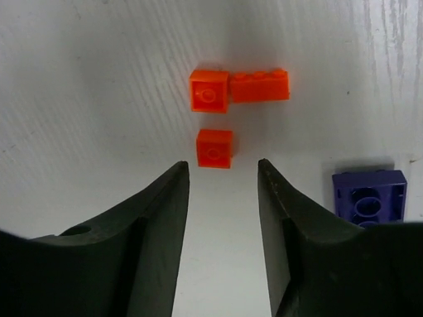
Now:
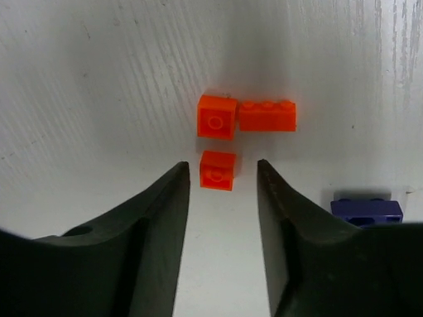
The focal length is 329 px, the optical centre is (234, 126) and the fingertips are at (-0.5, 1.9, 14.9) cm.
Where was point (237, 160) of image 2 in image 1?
[233, 136]
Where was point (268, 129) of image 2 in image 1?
[261, 99]
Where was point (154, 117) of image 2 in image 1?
[148, 97]
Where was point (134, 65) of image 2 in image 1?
[126, 45]
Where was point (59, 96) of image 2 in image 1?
[55, 83]
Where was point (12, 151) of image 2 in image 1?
[13, 143]
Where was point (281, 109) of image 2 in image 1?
[272, 78]
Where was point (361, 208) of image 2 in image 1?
[364, 180]
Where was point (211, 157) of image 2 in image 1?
[206, 134]
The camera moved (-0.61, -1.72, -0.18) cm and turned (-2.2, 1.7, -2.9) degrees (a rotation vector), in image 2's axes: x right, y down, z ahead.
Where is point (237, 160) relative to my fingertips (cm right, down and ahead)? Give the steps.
Match in image 1: (233, 136)
Lens distortion: small
Corrected for the turn = (233, 136) rotated by (2.2, -1.7, 2.9) degrees = (223, 123)
Shift in y = 123 − 160 = -37 px
Pixels from centre = 123 − 126 = -3 px
Depth = (focal length × move down − pixels from centre × move ahead) ÷ shift = (329 × (-1.72) − (-3) × (-0.18)) ÷ (-37) = (-565.88 − 0.54) ÷ (-37) = -566.42 ÷ (-37) = 15.3 cm
Right of the camera = (x − centre x) × depth ÷ focal length = (237 − 234) × 15.3 ÷ 329 = 0.1 cm
Down from the camera = (y − centre y) × depth ÷ focal length = (160 − 126) × 15.3 ÷ 329 = 1.6 cm
From the fingertips = (right, down, depth) − fingertips = (0.1, 1.6, 15.3) − (-0.5, 1.9, 14.9) = (0.6, -0.3, 0.4) cm
Would closing now pinch that exact spot? maybe
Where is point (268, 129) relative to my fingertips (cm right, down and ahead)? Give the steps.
Match in image 1: (261, 99)
Lens distortion: small
Corrected for the turn = (261, 99) rotated by (2.2, -1.7, 2.9) degrees = (253, 87)
Shift in y = 87 − 129 = -42 px
Pixels from centre = 87 − 126 = -39 px
Depth = (focal length × move down − pixels from centre × move ahead) ÷ shift = (329 × (-1.72) − (-39) × (-0.18)) ÷ (-42) = (-565.88 − 7.02) ÷ (-42) = -572.9 ÷ (-42) = 13.6 cm
Right of the camera = (x − centre x) × depth ÷ focal length = (268 − 234) × 13.6 ÷ 329 = 1.4 cm
Down from the camera = (y − centre y) × depth ÷ focal length = (129 − 126) × 13.6 ÷ 329 = 0.1 cm
From the fingertips = (right, down, depth) − fingertips = (1.4, 0.1, 13.6) − (-0.5, 1.9, 14.9) = (1.9, -1.8, -1.3) cm
Would closing now pinch that exact spot? no
